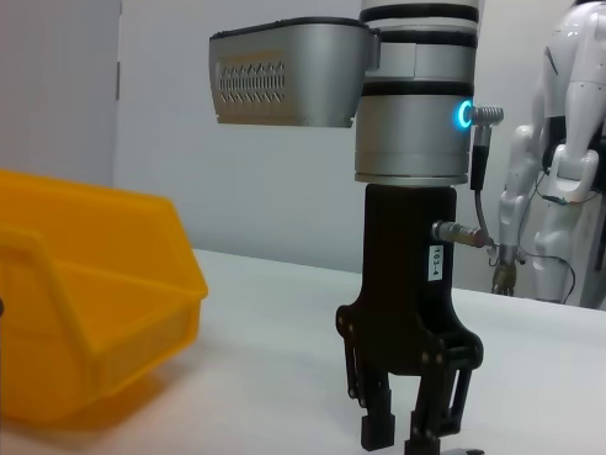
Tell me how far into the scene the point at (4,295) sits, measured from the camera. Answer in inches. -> 16in
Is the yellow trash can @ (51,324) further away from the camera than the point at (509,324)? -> No
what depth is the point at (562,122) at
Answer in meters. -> 1.96m
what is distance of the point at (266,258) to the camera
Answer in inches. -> 35in
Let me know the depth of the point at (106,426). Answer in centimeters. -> 44cm
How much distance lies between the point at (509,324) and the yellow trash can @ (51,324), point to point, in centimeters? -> 45cm
